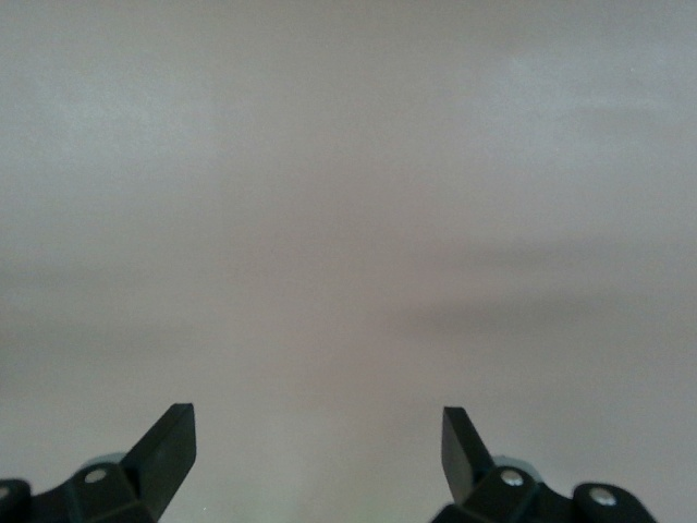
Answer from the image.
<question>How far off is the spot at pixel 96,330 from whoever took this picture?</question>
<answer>The depth is 55.3 cm.</answer>
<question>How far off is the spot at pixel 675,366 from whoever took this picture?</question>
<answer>The depth is 60.6 cm.</answer>
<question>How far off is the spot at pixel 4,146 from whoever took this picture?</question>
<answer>The depth is 49.9 cm.</answer>
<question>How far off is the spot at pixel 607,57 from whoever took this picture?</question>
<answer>The depth is 50.9 cm.</answer>
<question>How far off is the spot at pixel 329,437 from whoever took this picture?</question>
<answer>The depth is 60.6 cm.</answer>
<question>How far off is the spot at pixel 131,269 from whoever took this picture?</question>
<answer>The depth is 53.8 cm.</answer>
